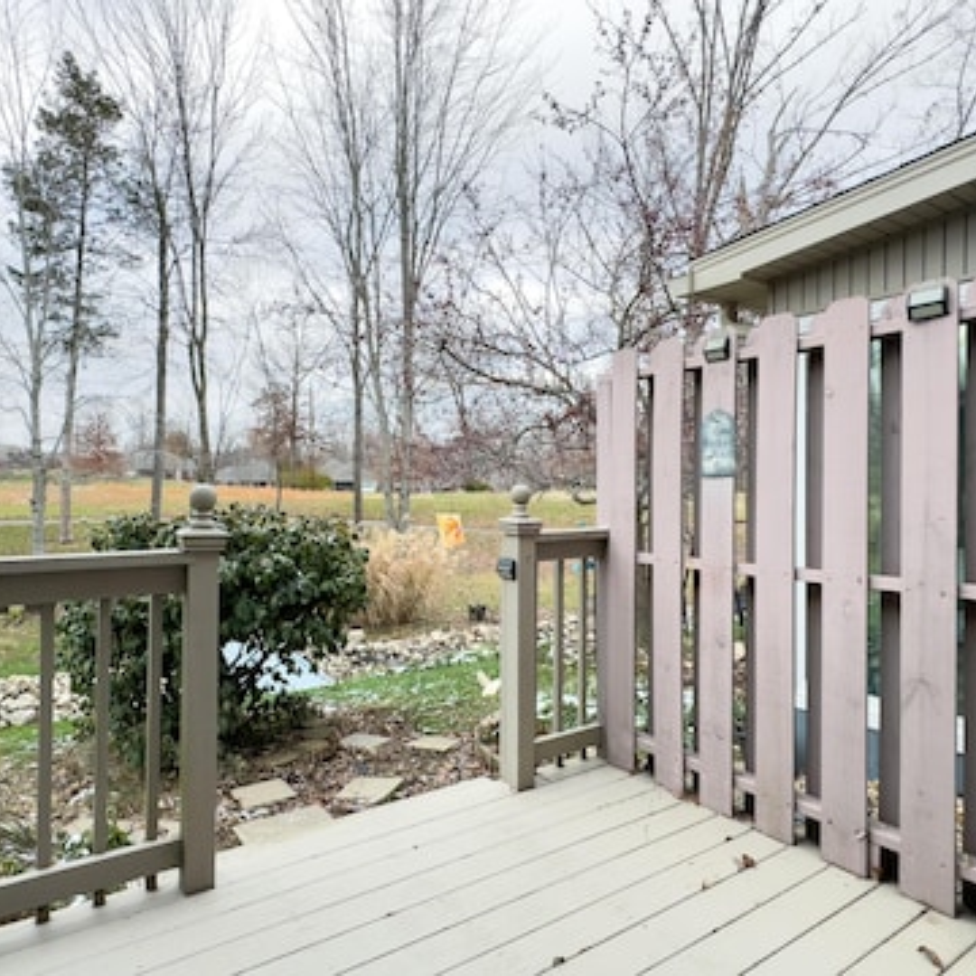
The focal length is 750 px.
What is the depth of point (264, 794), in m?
3.311
